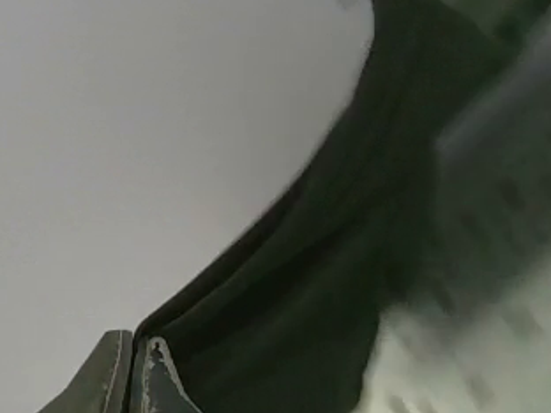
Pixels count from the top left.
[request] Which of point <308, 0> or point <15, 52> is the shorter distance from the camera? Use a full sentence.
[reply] Of point <308, 0> and point <15, 52>, the camera is closer to point <15, 52>.
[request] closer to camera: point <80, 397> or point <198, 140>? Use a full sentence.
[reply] Looking at point <80, 397> and point <198, 140>, what sits nearer the lens is point <80, 397>.
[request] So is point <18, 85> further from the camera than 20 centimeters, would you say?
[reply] Yep.
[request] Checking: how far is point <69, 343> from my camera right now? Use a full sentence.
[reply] The range from the camera to point <69, 343> is 55.8 centimeters.
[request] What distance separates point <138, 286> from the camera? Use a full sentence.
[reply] Along the camera's viewing axis, point <138, 286> is 56.9 centimeters out.
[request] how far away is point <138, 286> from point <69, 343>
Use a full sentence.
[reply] The straight-line distance between point <69, 343> and point <138, 286> is 7.5 centimeters.
